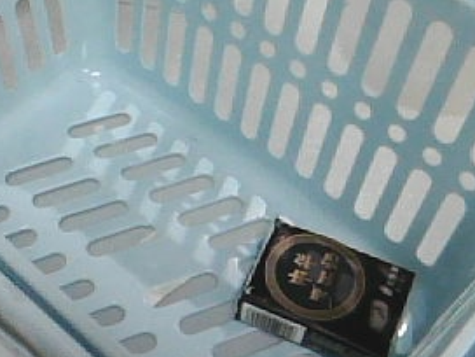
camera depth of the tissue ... 40.9 centimeters
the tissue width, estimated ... 7.3 centimeters
